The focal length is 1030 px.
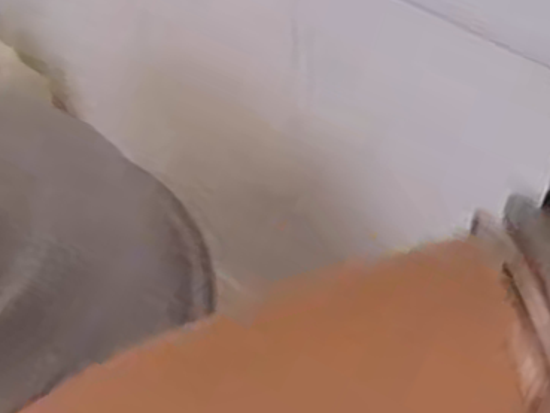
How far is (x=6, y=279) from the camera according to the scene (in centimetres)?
53.7

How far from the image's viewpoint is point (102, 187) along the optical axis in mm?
638

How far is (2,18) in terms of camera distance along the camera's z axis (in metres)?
1.051

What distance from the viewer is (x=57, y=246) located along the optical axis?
1.803 ft
